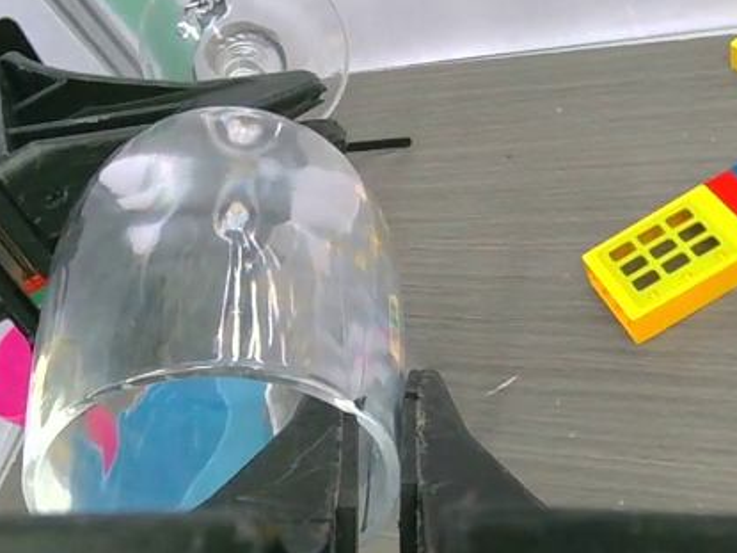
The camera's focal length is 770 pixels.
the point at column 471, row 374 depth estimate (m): 0.541
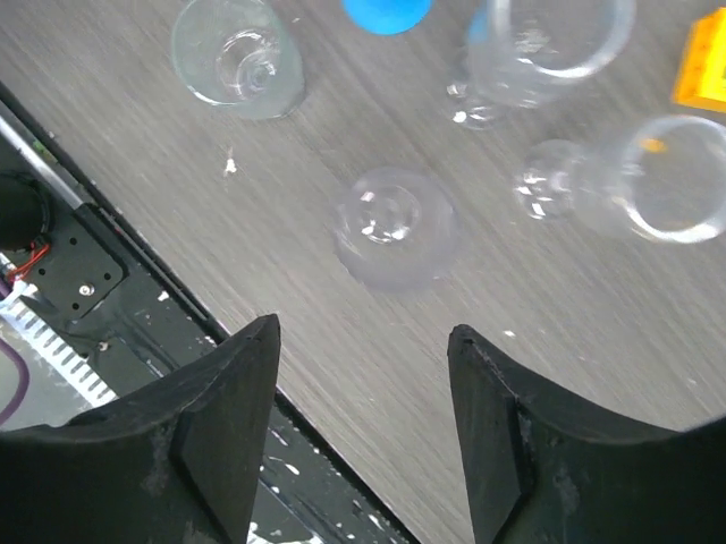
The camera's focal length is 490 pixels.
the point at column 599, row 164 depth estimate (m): 0.254
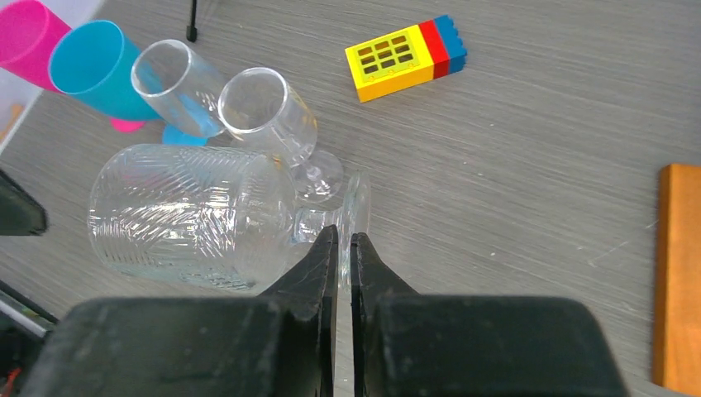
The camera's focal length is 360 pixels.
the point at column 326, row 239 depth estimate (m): 0.130
